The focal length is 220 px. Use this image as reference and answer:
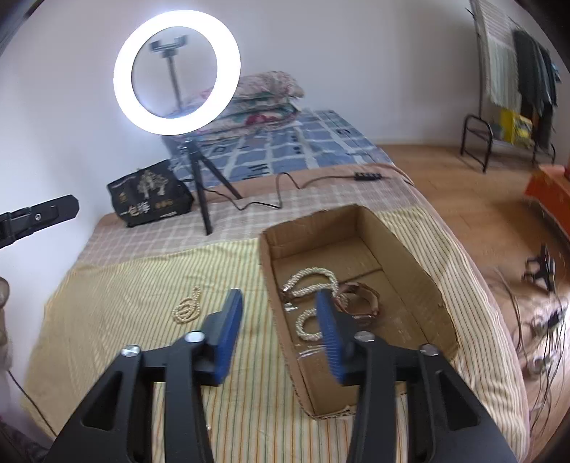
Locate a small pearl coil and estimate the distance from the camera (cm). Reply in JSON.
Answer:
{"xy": [188, 310], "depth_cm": 30.2}

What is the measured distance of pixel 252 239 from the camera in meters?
0.401

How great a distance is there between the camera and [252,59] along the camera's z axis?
1186 millimetres

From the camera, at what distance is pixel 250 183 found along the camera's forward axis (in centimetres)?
58.2

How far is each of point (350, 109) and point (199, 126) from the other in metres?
1.419

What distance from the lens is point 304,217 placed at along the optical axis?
32.8 cm

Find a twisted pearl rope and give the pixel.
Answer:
(313, 279)

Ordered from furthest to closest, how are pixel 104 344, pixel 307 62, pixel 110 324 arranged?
pixel 307 62 → pixel 110 324 → pixel 104 344

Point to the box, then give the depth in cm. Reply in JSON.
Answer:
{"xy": [411, 257], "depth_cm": 23.8}

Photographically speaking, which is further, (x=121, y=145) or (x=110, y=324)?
(x=121, y=145)

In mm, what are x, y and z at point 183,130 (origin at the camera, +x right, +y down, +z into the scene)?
(-196, -199, 369)

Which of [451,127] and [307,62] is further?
[451,127]

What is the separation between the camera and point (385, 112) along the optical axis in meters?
1.407

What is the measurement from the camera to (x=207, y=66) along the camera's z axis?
1.168 m

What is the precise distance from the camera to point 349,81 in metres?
1.281

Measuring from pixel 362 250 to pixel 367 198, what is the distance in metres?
0.166

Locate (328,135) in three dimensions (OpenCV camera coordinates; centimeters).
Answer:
(19.2, -42.8, 91.2)

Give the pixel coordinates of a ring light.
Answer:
(177, 73)

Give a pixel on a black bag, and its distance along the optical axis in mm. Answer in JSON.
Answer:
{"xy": [150, 199], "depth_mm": 498}

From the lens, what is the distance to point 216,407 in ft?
0.620

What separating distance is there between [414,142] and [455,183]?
0.678 meters

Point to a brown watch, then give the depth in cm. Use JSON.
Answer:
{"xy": [364, 301], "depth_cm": 26.7}

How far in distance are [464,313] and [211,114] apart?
0.518 metres
